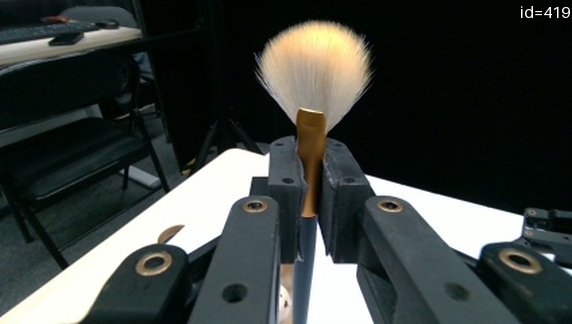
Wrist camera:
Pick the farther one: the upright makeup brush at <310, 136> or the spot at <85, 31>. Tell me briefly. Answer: Looks like the spot at <85, 31>.
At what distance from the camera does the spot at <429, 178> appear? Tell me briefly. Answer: 115.3 cm from the camera.
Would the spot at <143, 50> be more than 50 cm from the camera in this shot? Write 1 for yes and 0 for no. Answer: 1
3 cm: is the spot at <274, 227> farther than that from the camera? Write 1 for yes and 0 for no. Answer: 1
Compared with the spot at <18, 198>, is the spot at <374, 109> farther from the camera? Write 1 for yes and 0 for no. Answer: 1
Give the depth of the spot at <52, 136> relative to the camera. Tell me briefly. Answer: About 104.7 cm.
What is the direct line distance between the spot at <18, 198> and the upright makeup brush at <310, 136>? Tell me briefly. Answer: It's about 109.0 cm.
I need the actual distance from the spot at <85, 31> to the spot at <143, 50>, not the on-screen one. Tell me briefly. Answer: Estimated: 31.5 cm.
